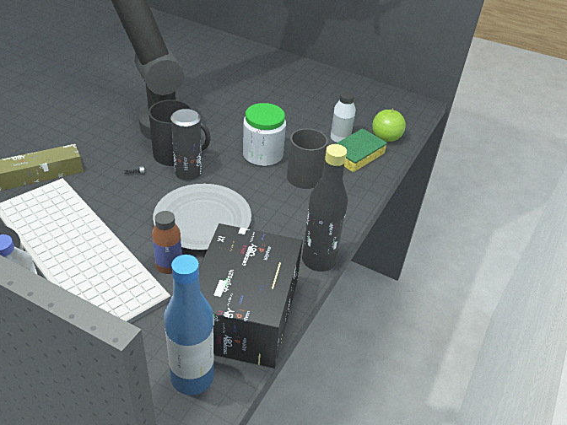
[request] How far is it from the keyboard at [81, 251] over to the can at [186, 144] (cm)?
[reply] Approximately 26.8 cm.
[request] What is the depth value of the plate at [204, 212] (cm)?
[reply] The plate at [204, 212] sits about 106.7 cm away.
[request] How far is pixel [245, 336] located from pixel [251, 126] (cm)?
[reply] That's roughly 47.0 cm.
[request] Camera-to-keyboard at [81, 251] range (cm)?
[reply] Looks like 95.8 cm.
